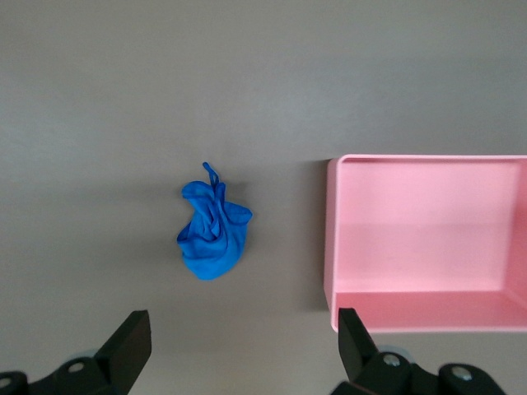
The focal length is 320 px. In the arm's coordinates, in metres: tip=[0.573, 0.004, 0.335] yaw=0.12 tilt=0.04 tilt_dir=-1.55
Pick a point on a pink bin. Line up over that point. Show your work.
Pink bin: pixel (426, 230)
Where the gripper would land: (257, 204)
Gap right in the image ~ 0.272 m
Gap up in the image ~ -0.048 m
Image right, in the arm's axes = (cos(yaw), sin(yaw)) = (cos(0.12), sin(0.12)) = (0.993, 0.120)
Image up, in the arm's axes = (-sin(yaw), cos(yaw)) = (-0.120, 0.993)
Move = gap right * image right + gap up * image up = 0.272 * (0.993, 0.120) + (-0.048) * (-0.120, 0.993) = (0.276, -0.015) m
Goal = tip + move = (0.573, 0.004) + (0.276, -0.015) = (0.849, -0.011) m
Distance to move = sqrt(0.276**2 + (-0.015)**2) = 0.276 m
Lined up before the move (within 0.02 m)? 0.276 >= 0.02, so no
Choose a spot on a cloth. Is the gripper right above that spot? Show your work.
Cloth: pixel (211, 242)
Where the gripper would land: (257, 204)
Gap right in the image ~ -0.066 m
Gap up in the image ~ -0.046 m
Image right, in the arm's axes = (cos(yaw), sin(yaw)) = (cos(0.12), sin(0.12)) = (0.993, 0.120)
Image up, in the arm's axes = (-sin(yaw), cos(yaw)) = (-0.120, 0.993)
Move = gap right * image right + gap up * image up = -0.066 * (0.993, 0.120) + (-0.046) * (-0.120, 0.993) = (-0.060, -0.054) m
Goal = tip + move = (0.573, 0.004) + (-0.060, -0.054) = (0.513, -0.050) m
Distance to move = sqrt((-0.060)**2 + (-0.054)**2) = 0.081 m
Lined up (within 0.02 m)? 0.081 >= 0.02, so no
